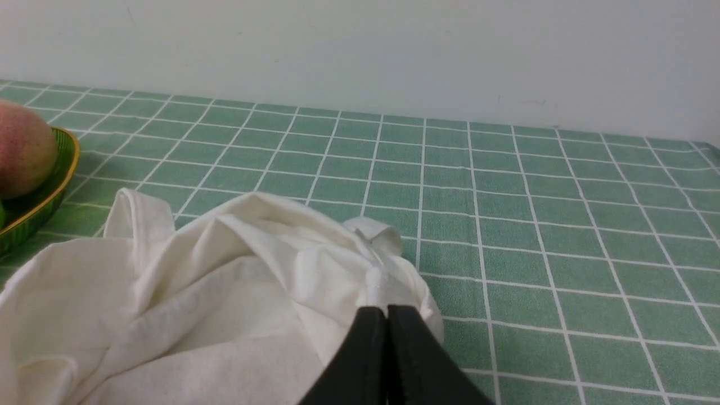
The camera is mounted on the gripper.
- closer one (the spot at pixel x=545, y=355, the spot at pixel x=543, y=178): spot at pixel x=545, y=355
- more remote of the spot at pixel x=228, y=150 and the spot at pixel x=408, y=346: spot at pixel x=228, y=150
- the spot at pixel x=280, y=42 z distance from camera (inches): 20.9
- lens-to-spot at pixel x=572, y=316 distance (inches): 12.9
- the spot at pixel x=543, y=178 / the spot at pixel x=408, y=346 distance (inches): 16.1
